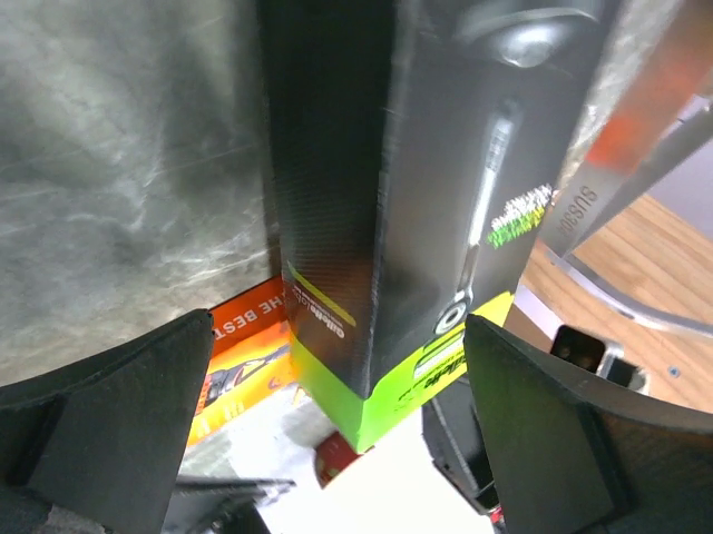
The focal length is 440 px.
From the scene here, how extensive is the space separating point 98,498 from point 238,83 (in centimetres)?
11.5

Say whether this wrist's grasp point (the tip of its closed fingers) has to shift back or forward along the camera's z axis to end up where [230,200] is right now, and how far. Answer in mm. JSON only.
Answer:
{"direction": "forward", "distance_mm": 20}

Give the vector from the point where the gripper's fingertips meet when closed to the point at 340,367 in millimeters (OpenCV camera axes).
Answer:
(0, 23, 31)

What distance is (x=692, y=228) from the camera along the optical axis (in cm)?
48.1

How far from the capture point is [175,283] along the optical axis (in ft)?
0.605

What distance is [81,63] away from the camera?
0.103 m

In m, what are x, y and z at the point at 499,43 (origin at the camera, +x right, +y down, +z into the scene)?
(0.035, -0.054, 0.104)

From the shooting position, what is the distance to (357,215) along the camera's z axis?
0.124m

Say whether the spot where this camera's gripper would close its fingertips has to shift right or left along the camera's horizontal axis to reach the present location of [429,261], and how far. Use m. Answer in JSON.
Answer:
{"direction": "right", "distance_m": 0.030}

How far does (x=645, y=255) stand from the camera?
465mm

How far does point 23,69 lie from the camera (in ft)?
0.319

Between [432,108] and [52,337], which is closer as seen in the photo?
[432,108]

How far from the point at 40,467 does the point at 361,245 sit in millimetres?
89

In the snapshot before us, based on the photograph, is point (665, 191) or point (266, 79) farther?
point (665, 191)

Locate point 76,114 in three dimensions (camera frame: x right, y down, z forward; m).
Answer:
(-0.071, -0.040, 0.110)

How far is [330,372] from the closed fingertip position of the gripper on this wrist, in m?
0.051

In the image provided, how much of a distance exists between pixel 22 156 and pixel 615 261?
50.7 cm

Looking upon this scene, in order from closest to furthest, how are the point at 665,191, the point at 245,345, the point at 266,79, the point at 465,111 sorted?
the point at 465,111 → the point at 266,79 → the point at 245,345 → the point at 665,191

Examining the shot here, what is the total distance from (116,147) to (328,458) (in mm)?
686

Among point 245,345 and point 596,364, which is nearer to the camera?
point 245,345

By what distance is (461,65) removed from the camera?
0.100m

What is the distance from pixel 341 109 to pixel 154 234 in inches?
3.48

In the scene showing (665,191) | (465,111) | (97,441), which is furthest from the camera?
(665,191)

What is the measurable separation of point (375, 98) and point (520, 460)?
0.288 ft

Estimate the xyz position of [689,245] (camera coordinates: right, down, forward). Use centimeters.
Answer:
(36.4, -2.7, 47.0)

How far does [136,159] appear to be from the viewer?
130 mm

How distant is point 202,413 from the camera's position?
241 millimetres
